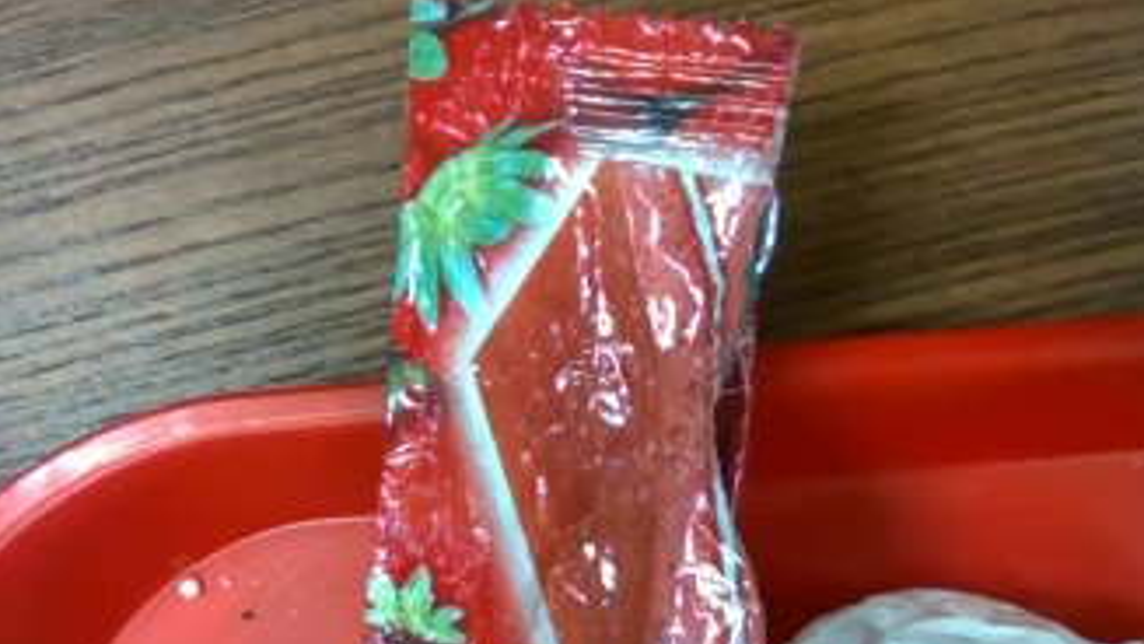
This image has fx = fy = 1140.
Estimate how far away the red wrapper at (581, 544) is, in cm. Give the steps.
Actual span ≈ 2.8 cm
Opposite edges: (379, 528), (742, 557)
Span in the image = sqrt((742 - 379)^2 + (557 - 528)^2) = 364 px
Distance = focal length * actual span / span in the image = 1140 * 2.8 / 364 = 8.8 cm
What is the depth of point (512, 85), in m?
0.088
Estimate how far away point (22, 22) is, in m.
0.120
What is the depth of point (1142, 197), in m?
0.123
